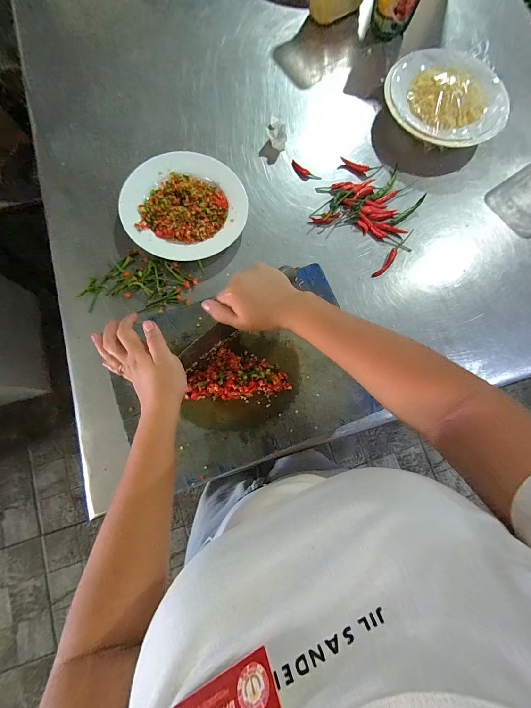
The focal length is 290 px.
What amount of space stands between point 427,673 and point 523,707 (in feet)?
0.100

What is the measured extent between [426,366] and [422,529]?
151 mm

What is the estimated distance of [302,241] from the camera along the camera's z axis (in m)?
0.489

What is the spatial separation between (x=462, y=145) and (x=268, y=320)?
52.0cm

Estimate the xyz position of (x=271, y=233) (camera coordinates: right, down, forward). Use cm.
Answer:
(1.0, -20.4, 48.4)

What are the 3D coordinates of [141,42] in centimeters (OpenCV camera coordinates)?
(-24.5, -61.5, 56.6)

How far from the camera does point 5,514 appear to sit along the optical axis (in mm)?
1180

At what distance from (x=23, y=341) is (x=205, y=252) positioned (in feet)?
3.742

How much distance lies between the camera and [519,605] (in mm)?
127

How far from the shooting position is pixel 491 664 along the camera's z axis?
0.114 meters

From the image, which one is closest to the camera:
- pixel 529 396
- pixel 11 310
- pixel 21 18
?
pixel 21 18

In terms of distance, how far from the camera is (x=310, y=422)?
15.76 inches

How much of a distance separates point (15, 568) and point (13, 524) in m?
0.166

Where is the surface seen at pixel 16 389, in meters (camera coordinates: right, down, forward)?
(-0.981, 0.140, 1.130)

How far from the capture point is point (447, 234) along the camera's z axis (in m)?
0.500

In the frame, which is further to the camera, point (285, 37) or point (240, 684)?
point (285, 37)

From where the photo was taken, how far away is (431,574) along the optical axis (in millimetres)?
147

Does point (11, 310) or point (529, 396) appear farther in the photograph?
point (529, 396)

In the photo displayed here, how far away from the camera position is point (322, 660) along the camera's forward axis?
5.33 inches

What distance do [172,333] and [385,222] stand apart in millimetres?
403

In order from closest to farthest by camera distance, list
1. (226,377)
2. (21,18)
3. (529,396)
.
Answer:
(226,377) → (21,18) → (529,396)

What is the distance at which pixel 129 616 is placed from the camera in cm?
22.9

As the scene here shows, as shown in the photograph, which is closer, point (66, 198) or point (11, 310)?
point (66, 198)
